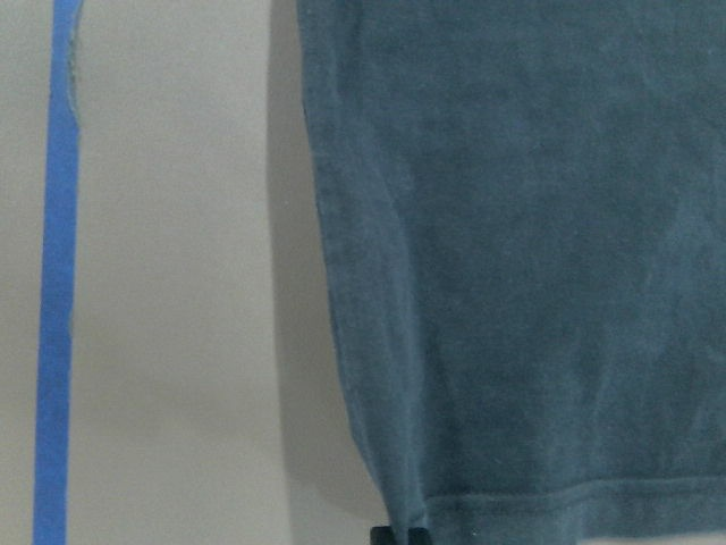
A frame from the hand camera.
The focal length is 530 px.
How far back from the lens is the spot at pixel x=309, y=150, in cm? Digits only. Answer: 18.2
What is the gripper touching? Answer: The edge of a dark blue-grey cloth
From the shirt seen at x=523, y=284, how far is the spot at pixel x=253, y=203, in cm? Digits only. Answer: 9.9
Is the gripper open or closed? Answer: The gripper looks closed, or nearly so.
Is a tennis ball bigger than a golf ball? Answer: Yes, a tennis ball is bigger than a golf ball.
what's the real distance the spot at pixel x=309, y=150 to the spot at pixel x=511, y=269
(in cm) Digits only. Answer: 8.3
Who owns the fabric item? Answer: I can't tell from the photo who owns it.
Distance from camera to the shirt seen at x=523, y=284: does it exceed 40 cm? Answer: Nope
